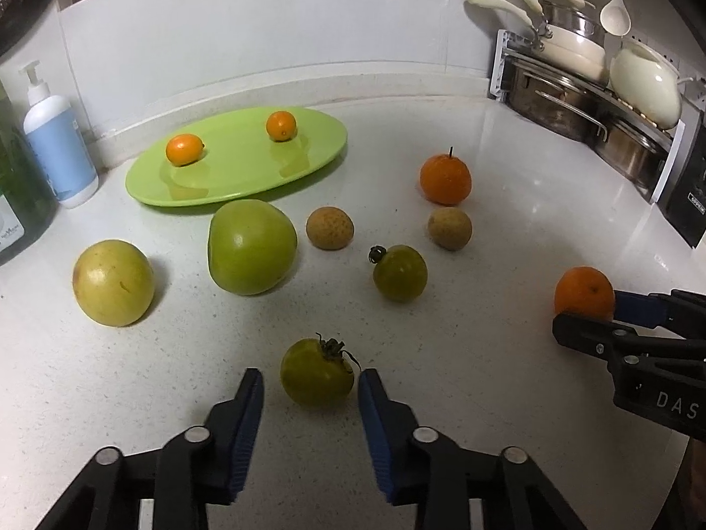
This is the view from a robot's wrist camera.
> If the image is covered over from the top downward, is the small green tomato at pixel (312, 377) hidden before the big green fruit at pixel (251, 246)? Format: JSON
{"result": "no"}
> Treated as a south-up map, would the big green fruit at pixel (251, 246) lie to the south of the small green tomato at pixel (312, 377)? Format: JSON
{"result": "yes"}
